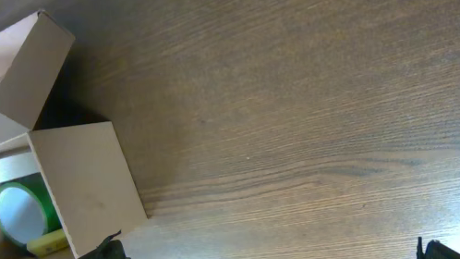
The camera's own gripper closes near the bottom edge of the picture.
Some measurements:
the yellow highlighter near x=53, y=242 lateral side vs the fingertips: left
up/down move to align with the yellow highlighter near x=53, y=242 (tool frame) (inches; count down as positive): 7.2
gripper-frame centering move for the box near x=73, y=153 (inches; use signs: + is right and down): -8.4, 2.6
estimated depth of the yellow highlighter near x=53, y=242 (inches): 14.1
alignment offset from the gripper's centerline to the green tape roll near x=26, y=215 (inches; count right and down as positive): -12.3, 6.4
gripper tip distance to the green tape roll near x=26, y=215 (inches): 16.4
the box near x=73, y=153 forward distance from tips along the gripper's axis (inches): 8.2
